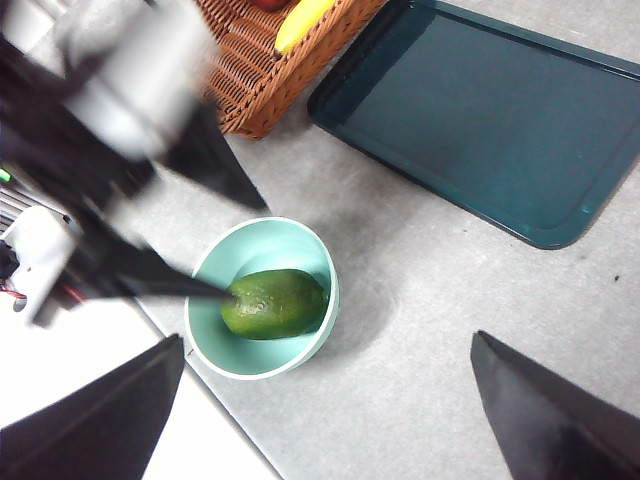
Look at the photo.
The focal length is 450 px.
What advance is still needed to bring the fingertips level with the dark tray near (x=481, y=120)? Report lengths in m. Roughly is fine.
The gripper's remaining advance to be level with the dark tray near (x=481, y=120) is 0.28m.
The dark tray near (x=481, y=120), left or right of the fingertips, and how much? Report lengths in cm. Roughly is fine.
The lateral shift required before the jaws line up with the dark tray near (x=481, y=120) is 13cm to the right.
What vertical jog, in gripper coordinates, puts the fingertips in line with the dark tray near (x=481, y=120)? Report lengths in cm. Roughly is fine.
The TCP, moving up or down in the gripper's own frame to center on the dark tray near (x=481, y=120), needs to go 3cm up.
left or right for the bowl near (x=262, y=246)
With respect to the fingers, the bowl near (x=262, y=246) is located on the left.
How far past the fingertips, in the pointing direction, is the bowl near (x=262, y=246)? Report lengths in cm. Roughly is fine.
Along the tool axis, the bowl near (x=262, y=246) sits beyond the tool tip by 24cm.
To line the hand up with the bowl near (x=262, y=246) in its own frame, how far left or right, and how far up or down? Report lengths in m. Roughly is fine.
To center the bowl near (x=262, y=246) on the tool axis, the gripper moves 0.05m to the left and 0.07m down.
